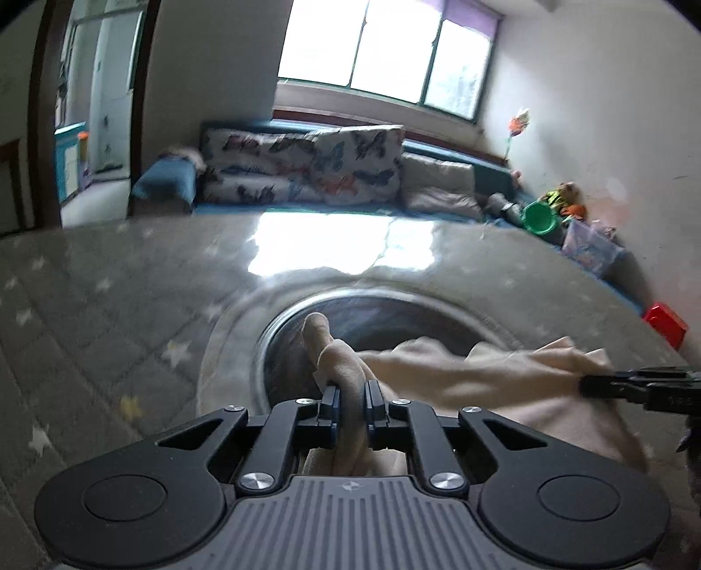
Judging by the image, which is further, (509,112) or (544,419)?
(509,112)

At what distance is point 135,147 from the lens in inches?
54.07

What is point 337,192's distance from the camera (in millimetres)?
1661

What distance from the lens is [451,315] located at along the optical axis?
358 millimetres

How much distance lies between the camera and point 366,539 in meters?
0.047

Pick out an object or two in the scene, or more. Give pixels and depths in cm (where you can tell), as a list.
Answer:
- red box (665, 323)
- bright window (386, 48)
- green bucket (541, 218): 192.5 cm

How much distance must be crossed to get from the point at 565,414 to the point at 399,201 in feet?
5.953

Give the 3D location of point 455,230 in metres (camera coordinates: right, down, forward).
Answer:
(0.196, -0.157, 0.615)

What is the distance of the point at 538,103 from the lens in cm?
195.8

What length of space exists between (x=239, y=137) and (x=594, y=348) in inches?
67.18

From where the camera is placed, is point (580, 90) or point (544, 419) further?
point (580, 90)

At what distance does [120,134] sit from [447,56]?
3.579 m

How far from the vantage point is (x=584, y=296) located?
0.512m

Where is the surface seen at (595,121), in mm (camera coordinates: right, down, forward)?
(1699, -1342, 1543)

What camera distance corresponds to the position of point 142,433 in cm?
16.6

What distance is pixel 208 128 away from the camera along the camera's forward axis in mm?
1445

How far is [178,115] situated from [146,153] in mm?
282
